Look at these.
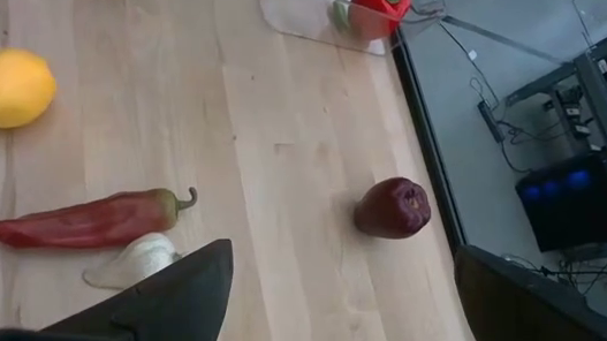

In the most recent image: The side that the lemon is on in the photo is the left.
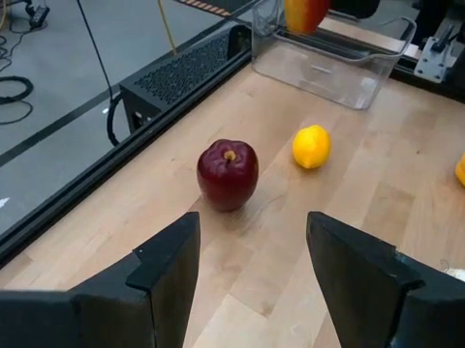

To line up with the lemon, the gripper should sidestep right.
